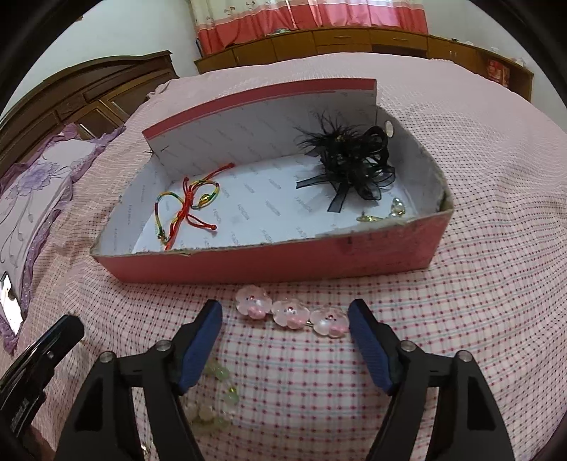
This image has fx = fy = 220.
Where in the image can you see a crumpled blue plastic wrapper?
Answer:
No crumpled blue plastic wrapper in view, so I can't say.
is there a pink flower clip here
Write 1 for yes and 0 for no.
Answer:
1
